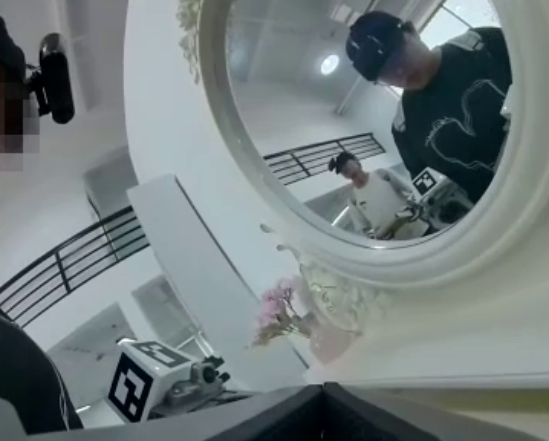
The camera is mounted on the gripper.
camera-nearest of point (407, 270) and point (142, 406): Point (142, 406)
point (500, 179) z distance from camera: 142 mm
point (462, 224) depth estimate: 187 mm
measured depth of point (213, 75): 496 mm
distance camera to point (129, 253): 3232 mm
